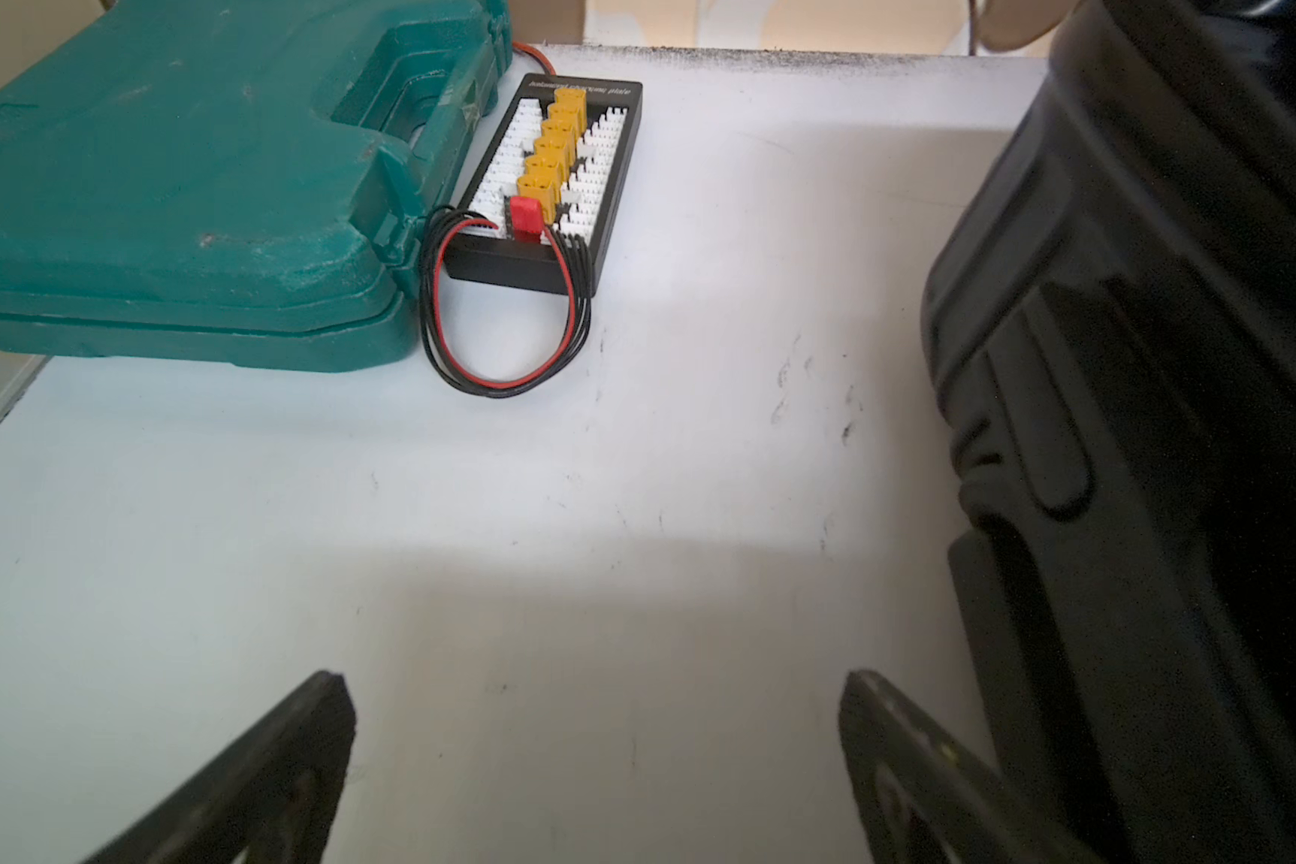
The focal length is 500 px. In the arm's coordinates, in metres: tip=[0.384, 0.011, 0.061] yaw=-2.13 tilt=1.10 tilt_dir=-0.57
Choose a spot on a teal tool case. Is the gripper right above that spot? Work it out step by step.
Teal tool case: at (185, 195)
Going straight down, the gripper lands at: (593, 725)
Offset right in the image ≈ -0.132 m
Offset up in the image ≈ 0.134 m
Image right, in the arm's axes = (cos(yaw), sin(yaw)) = (cos(-2.13), sin(-2.13)) = (-0.531, -0.848)
Image up, in the arm's axes = (-sin(yaw), cos(yaw)) = (0.848, -0.531)
Move = offset right · image right + offset up · image up = -0.132 · (-0.531, -0.848) + 0.134 · (0.848, -0.531) = (0.184, 0.041) m
Target = tip + move = (0.384, 0.011) + (0.184, 0.041) = (0.568, 0.052) m
Length of the move = √(0.184² + 0.041²) = 0.189 m
Lined up (within 0.02 m)? 0.189 ≥ 0.02, so no
